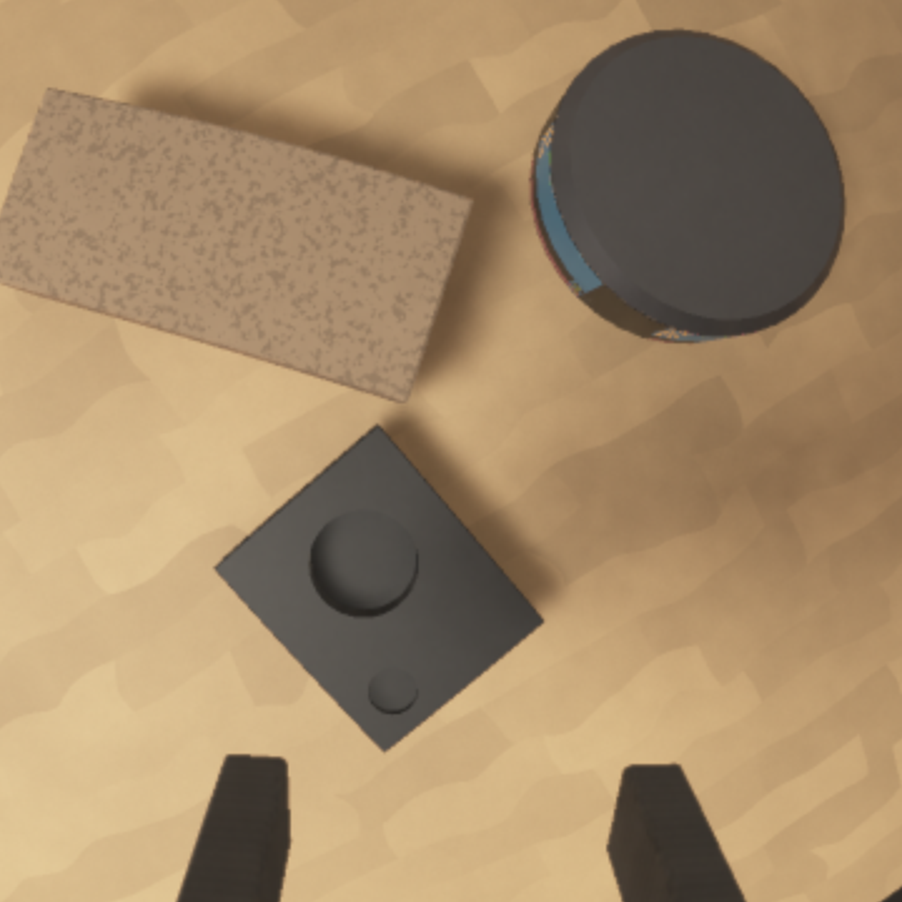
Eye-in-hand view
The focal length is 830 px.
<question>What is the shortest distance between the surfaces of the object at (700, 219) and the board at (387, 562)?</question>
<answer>about 0.06 m</answer>
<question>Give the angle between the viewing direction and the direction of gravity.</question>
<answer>about 7 degrees</answer>
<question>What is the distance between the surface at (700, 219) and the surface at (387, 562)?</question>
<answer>about 0.12 m</answer>
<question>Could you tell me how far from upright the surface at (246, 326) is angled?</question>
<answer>about 90 degrees</answer>
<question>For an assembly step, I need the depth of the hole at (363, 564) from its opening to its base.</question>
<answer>about 0.01 m</answer>
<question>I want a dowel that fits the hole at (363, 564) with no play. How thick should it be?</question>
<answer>about 0.03 m</answer>
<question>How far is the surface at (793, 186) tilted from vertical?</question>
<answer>about 90 degrees</answer>
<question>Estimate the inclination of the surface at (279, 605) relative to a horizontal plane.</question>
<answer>about 0 degrees</answer>
